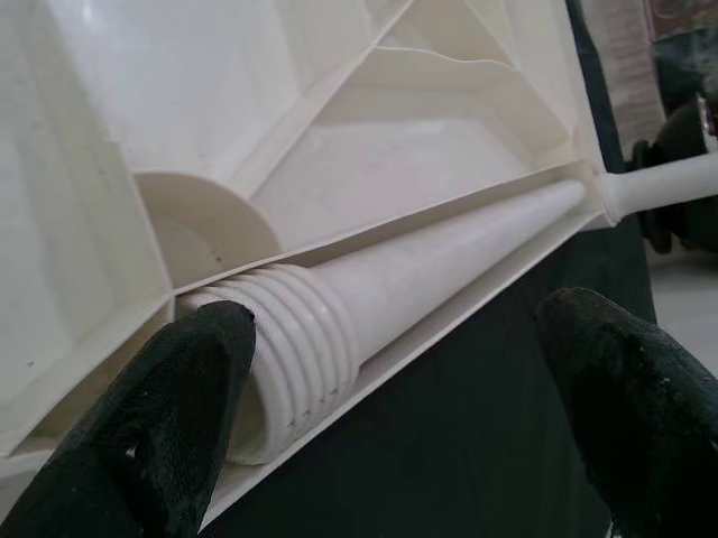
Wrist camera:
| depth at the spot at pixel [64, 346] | 10.4 cm |
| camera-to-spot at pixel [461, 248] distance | 18.2 cm |
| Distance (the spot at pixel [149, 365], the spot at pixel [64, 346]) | 5.0 cm |
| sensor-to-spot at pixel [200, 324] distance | 8.1 cm |
